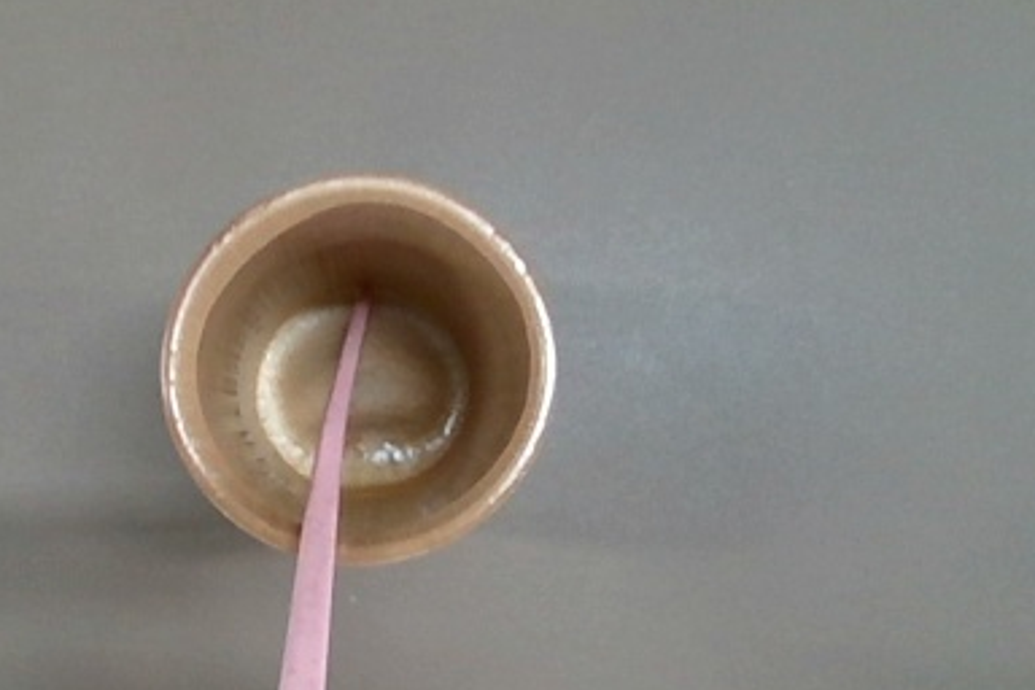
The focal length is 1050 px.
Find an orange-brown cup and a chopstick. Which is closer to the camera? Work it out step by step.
Orange-brown cup: at (208, 349), depth: about 23.4 cm
Chopstick: at (311, 605), depth: about 17.8 cm
Comparison: 17.8 < 23.4
Closer: chopstick
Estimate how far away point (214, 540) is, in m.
0.34
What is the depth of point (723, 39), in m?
0.34
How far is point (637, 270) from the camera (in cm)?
34.0
